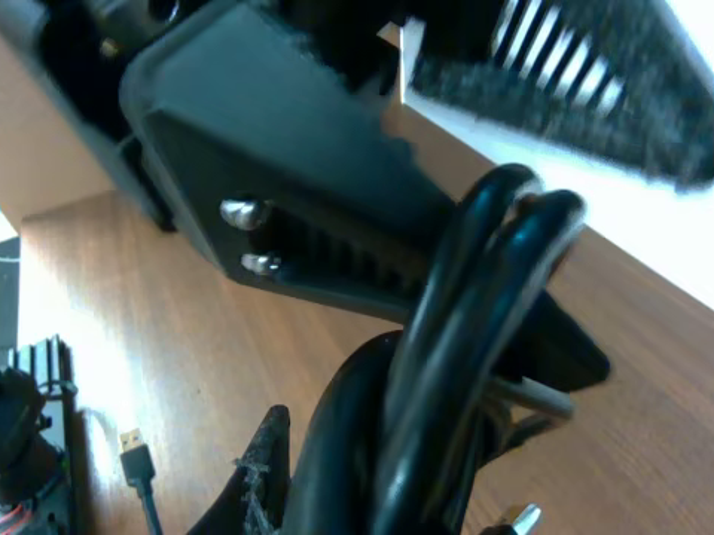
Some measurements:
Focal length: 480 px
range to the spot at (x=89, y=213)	0.841 meters
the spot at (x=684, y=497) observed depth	0.456 meters
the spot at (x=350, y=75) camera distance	0.119 meters
